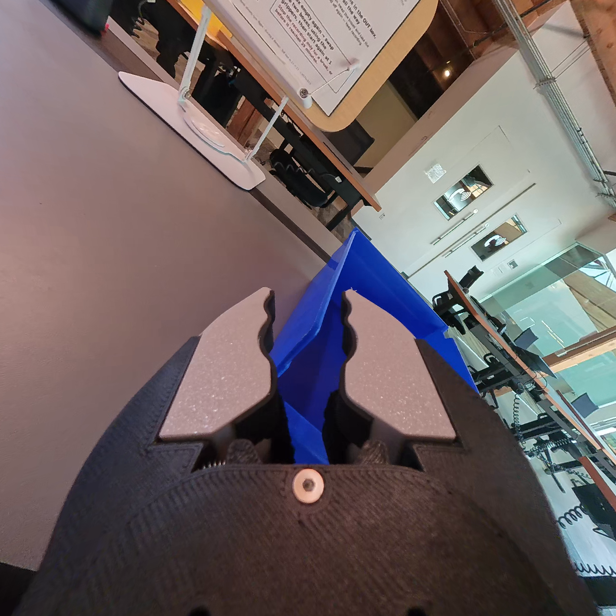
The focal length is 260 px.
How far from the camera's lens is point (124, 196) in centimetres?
23.6

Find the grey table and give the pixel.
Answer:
(100, 267)

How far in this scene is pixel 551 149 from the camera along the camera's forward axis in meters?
3.746

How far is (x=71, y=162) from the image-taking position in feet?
0.711

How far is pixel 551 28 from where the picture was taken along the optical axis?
307.7 cm

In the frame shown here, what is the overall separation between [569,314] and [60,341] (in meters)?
6.385

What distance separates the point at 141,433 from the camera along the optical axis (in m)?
0.062

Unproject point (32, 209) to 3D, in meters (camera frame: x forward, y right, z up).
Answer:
(0.171, -0.183, 0.065)

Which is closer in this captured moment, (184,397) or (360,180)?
(184,397)

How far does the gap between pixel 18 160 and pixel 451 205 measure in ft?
16.904

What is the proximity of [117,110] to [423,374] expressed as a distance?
43.8cm

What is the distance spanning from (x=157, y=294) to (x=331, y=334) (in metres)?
0.211

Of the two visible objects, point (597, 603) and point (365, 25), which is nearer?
point (365, 25)

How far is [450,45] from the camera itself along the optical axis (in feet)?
15.549

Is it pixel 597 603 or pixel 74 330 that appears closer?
pixel 74 330

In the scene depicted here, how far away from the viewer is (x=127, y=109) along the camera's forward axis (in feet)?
1.083

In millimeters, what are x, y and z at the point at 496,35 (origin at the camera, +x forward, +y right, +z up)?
(3930, 2862, 4150)

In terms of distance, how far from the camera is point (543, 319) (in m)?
4.616
